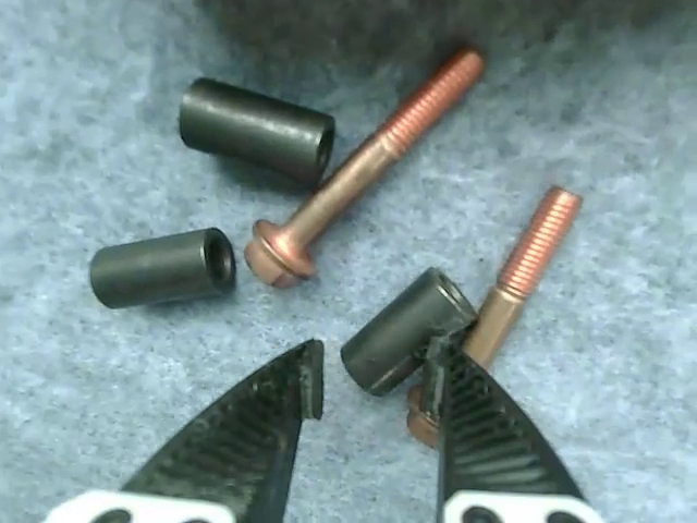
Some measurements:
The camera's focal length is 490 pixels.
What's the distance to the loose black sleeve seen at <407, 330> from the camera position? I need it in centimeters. The loose black sleeve seen at <407, 330> is at a depth of 12.3 centimeters.
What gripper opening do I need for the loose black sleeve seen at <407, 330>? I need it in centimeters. The breadth of the loose black sleeve seen at <407, 330> is about 1.6 centimeters.
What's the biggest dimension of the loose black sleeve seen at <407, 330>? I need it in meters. Lengthwise, the loose black sleeve seen at <407, 330> comes in at around 0.036 meters.
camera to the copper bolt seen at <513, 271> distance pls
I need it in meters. The camera is separated from the copper bolt seen at <513, 271> by 0.123 meters.
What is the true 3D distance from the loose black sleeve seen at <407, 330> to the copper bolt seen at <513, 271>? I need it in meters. The vector from the loose black sleeve seen at <407, 330> to the copper bolt seen at <513, 271> has a length of 0.030 meters.
